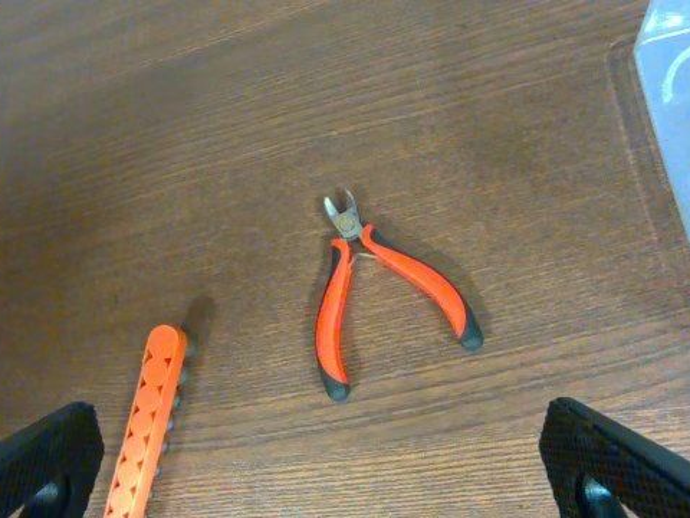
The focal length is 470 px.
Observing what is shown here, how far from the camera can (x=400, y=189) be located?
260 millimetres

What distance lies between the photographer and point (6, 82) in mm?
385

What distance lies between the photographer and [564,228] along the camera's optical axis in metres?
0.23

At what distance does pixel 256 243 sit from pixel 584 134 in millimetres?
186

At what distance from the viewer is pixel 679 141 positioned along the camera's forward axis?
225 millimetres

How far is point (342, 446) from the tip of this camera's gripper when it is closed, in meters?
0.15

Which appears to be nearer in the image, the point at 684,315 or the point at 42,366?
the point at 684,315

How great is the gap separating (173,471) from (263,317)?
0.320ft

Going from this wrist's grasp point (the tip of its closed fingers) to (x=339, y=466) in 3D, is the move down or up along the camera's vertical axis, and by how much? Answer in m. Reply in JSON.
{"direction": "down", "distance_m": 0.068}

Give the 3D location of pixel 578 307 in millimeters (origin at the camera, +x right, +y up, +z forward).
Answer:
(108, -22, 220)

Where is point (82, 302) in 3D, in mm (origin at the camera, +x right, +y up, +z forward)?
(-173, -29, 298)

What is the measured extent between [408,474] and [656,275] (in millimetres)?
145

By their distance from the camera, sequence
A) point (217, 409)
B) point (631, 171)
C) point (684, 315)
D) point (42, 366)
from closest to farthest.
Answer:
point (684, 315)
point (631, 171)
point (217, 409)
point (42, 366)

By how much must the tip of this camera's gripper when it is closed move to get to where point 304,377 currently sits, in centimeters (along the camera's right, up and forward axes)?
(-1.7, -2.9, 15.1)

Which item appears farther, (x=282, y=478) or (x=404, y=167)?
(x=404, y=167)

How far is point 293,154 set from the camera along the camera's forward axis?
0.29m

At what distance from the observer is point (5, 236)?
33.5cm

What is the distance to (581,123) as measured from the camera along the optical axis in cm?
24.4

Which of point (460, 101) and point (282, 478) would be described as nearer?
point (282, 478)

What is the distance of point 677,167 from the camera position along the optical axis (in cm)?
22.4

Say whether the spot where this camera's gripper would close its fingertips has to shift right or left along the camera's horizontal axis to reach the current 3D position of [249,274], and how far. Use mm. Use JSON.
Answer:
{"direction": "left", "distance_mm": 51}

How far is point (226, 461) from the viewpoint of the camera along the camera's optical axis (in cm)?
24.5

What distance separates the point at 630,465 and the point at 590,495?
0.67 inches

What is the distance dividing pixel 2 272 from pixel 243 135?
20.6 centimetres

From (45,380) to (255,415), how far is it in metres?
0.15

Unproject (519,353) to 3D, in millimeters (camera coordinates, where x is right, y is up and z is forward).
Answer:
(82, -44, 222)

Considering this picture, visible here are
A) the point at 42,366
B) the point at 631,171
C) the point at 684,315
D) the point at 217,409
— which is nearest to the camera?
the point at 684,315
